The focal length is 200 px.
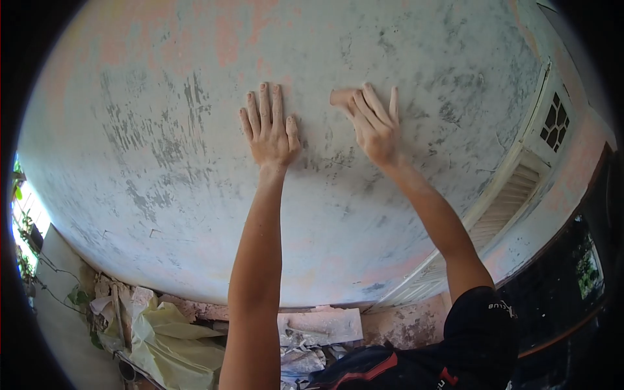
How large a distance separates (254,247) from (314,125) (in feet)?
0.82

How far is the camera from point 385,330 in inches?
63.09

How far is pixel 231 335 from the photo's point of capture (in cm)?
19.4

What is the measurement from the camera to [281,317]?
46.75 inches

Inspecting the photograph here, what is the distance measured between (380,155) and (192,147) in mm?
387

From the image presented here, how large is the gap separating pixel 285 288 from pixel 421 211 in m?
0.84

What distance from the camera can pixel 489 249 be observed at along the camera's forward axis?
3.500ft

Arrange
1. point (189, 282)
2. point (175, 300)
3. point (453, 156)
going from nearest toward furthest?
point (453, 156)
point (189, 282)
point (175, 300)

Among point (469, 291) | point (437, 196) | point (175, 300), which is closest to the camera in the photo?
point (469, 291)

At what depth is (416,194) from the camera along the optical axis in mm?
358

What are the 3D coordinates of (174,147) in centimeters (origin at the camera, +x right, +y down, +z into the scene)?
(-31.9, -11.9, 34.5)

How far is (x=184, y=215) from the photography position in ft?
1.67

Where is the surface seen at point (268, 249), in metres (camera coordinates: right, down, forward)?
(-0.076, 0.072, 0.292)

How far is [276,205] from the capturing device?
34.5 cm

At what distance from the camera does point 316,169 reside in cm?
45.1

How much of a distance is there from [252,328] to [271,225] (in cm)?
16.7

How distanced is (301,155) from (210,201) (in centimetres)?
27.9

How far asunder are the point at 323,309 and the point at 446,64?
1461mm

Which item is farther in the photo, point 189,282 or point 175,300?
point 175,300

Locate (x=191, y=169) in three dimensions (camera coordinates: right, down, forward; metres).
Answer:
(-0.299, -0.076, 0.398)

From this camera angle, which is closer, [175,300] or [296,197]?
[296,197]

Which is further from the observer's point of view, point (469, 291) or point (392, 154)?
point (392, 154)

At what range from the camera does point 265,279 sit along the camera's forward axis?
256 millimetres
